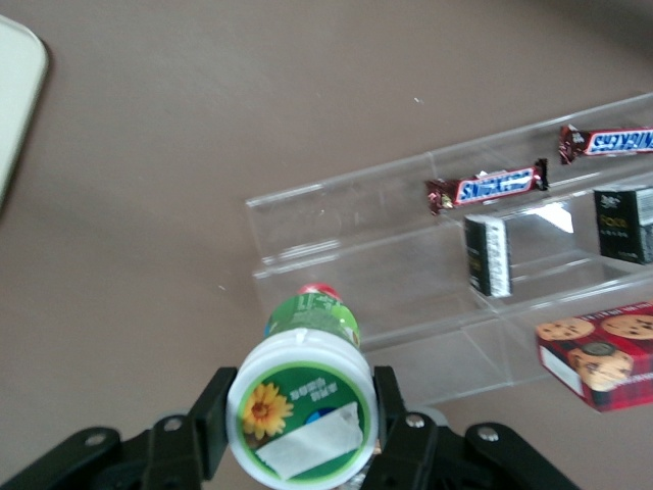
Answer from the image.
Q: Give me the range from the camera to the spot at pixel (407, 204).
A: 50.4 centimetres.
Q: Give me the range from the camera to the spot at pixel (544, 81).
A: 48.4 centimetres.
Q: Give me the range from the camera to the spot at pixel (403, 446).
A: 9.4 centimetres.
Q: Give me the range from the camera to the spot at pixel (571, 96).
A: 48.5 centimetres.
